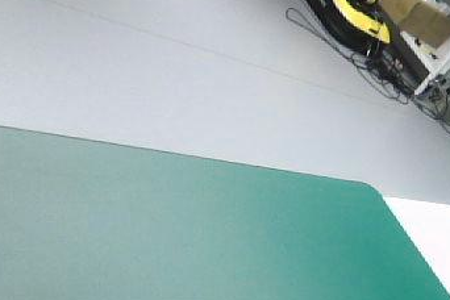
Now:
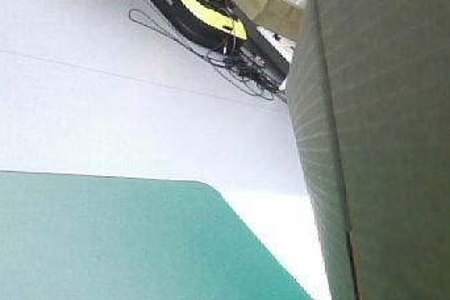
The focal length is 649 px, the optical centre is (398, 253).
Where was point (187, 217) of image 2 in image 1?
[356, 216]
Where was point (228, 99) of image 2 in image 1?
[367, 100]
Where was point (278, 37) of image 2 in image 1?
[419, 42]
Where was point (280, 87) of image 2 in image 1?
[416, 92]
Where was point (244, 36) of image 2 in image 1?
[387, 39]
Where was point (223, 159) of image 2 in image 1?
[358, 158]
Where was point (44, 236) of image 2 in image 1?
[245, 222]
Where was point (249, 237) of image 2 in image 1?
[407, 240]
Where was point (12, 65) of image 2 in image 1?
[185, 55]
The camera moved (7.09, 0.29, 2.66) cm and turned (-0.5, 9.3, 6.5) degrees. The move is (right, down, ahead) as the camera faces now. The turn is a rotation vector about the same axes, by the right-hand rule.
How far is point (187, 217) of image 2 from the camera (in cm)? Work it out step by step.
Match in image 1: (356, 216)
Lens distortion: small
Corrected for the turn = (356, 216) rotated by (0.5, -9.3, -6.5) degrees = (244, 221)
Shift in x = 244 − 187 = 57 px
Pixels from centre = 244 − 398 = -154 px
Depth = (focal length × move right − pixels from centre × move ahead) / shift = (649 × 7.09 − (-154) × 2.66) / 57 = (4601.41 − (-409.64)) / 57 = 5011.05 / 57 = 87.9 cm
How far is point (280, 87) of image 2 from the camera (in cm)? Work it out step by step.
Match in image 1: (416, 92)
Lens distortion: small
Corrected for the turn = (416, 92) rotated by (0.5, -9.3, -6.5) degrees = (291, 89)
Shift in x = 291 − 280 = 11 px
Pixels from centre = 291 − 398 = -107 px
Depth = (focal length × move right − pixels from centre × move ahead) / shift = (649 × 7.09 − (-107) × 2.66) / 11 = (4601.41 − (-284.62)) / 11 = 4886.03 / 11 = 444.2 cm
